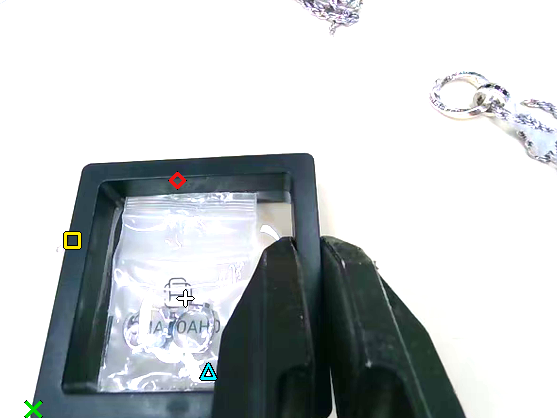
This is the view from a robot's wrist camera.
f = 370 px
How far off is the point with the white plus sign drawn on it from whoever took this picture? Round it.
9 cm
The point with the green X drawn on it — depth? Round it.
8 cm
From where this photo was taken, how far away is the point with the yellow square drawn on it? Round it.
10 cm
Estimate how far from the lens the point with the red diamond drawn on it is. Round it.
10 cm
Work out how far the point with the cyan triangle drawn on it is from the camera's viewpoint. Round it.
9 cm
